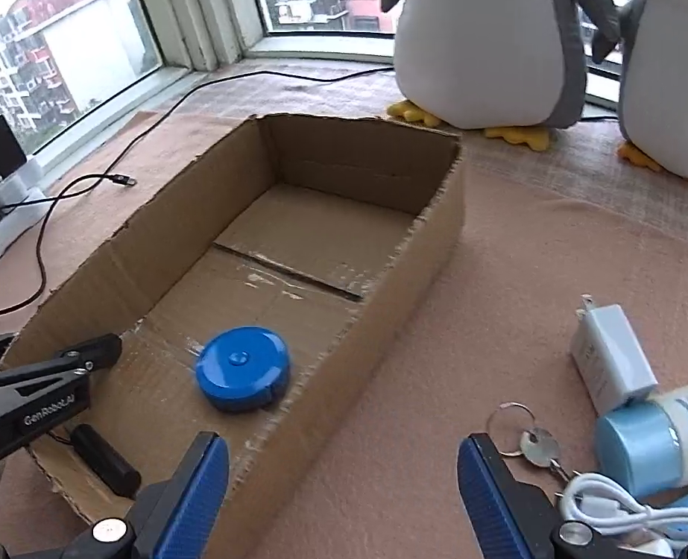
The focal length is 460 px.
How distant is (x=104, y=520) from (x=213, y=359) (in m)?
0.163

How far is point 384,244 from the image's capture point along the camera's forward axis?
0.952ft

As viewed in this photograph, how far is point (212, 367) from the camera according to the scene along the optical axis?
0.747 feet

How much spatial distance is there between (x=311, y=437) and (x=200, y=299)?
14.2 cm

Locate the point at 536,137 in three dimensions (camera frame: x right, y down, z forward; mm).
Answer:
(162, -123, 356)

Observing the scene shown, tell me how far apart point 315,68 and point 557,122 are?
12.54 inches

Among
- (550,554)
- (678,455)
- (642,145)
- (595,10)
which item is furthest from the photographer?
(642,145)

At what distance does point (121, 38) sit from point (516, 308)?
2.035ft

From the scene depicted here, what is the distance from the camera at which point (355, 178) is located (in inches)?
12.47

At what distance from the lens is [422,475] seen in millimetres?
194

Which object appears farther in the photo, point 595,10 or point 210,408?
point 595,10

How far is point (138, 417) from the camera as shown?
0.231 metres

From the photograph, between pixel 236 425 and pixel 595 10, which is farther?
pixel 595 10

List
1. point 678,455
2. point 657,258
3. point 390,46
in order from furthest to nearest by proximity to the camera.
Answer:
1. point 390,46
2. point 657,258
3. point 678,455

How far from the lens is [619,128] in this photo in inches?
14.60

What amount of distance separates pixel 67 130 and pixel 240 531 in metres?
0.577

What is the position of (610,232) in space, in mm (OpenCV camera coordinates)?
(181, -36, 277)

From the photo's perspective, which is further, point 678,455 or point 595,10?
point 595,10

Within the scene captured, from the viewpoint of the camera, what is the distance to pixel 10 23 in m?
0.398

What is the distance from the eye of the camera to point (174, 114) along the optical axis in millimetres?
525

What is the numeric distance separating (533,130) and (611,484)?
303 mm

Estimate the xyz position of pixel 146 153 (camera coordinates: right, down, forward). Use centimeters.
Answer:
(-21.5, -14.2, 46.2)

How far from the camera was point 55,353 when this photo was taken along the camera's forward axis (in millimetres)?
234
